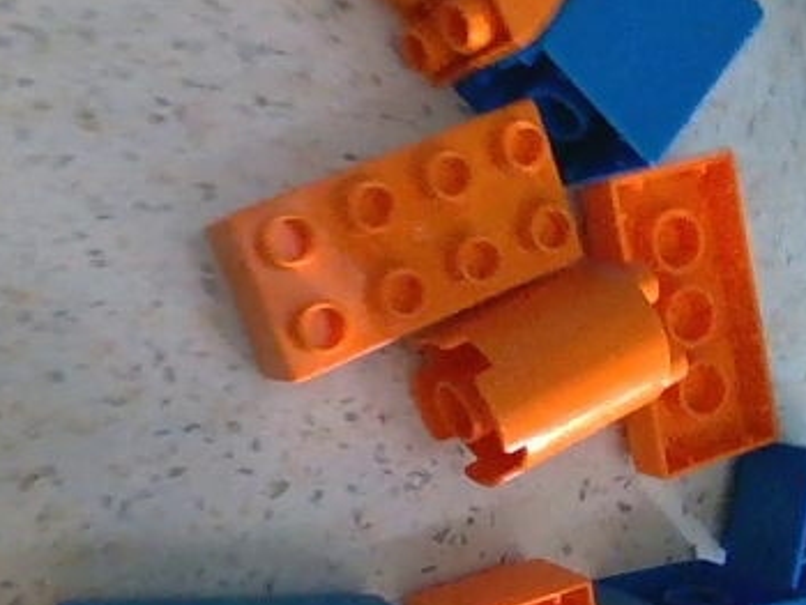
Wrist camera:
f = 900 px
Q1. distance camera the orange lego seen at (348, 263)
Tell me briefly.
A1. In this image, the depth of the orange lego seen at (348, 263) is roughly 15.8 centimeters.

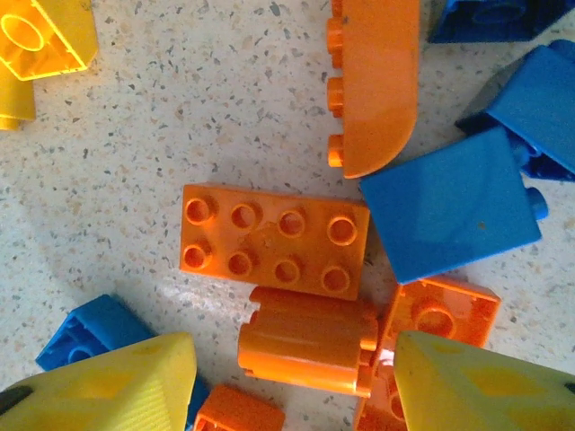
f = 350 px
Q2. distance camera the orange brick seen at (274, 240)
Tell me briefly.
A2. In this image, the depth of the orange brick seen at (274, 240) is roughly 11.6 centimeters.

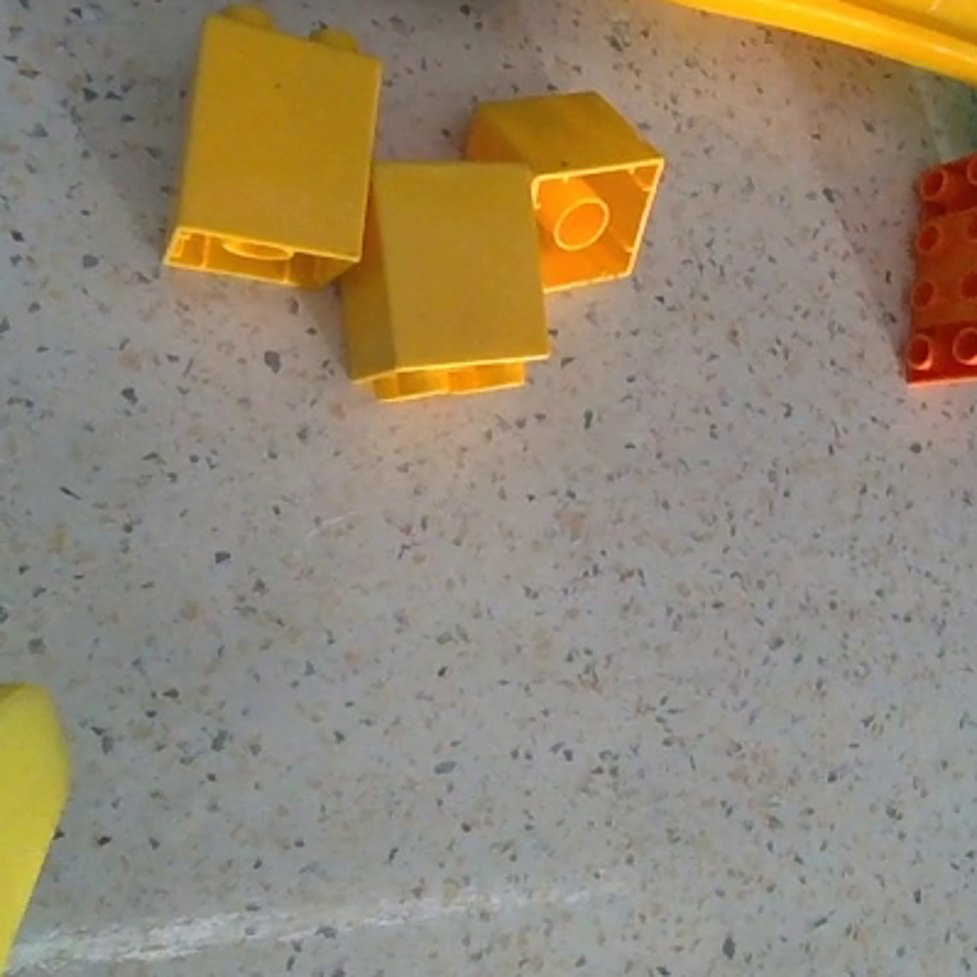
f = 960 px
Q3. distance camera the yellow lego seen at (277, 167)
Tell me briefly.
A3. In this image, the depth of the yellow lego seen at (277, 167) is roughly 16.4 centimeters.

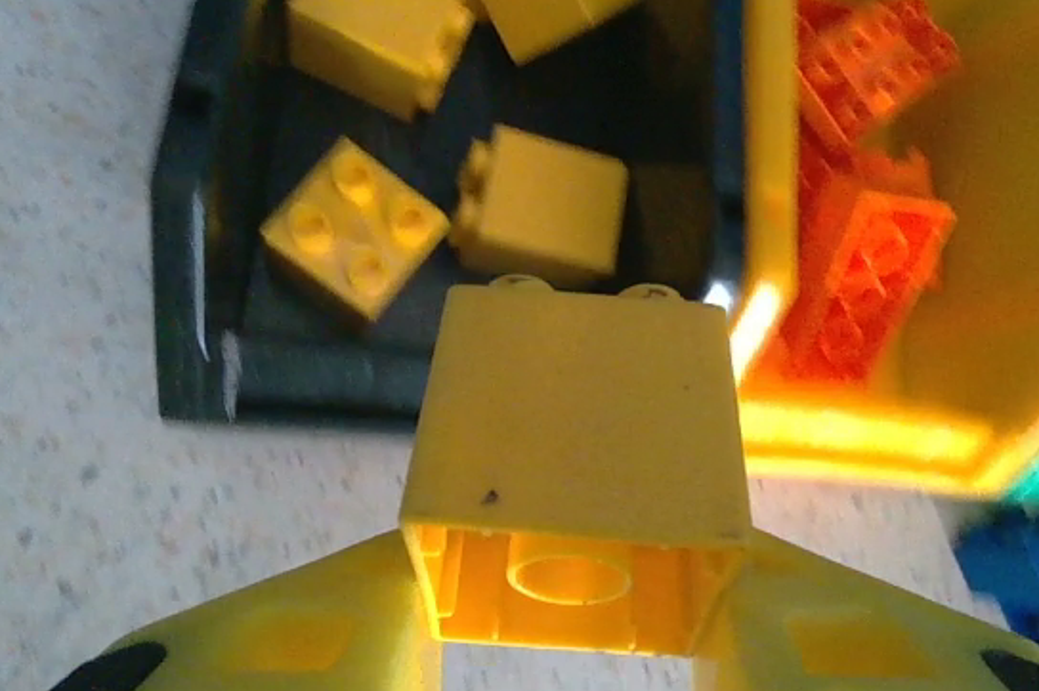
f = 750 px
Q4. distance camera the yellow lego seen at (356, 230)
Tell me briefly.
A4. In this image, the depth of the yellow lego seen at (356, 230) is roughly 17.5 centimeters.

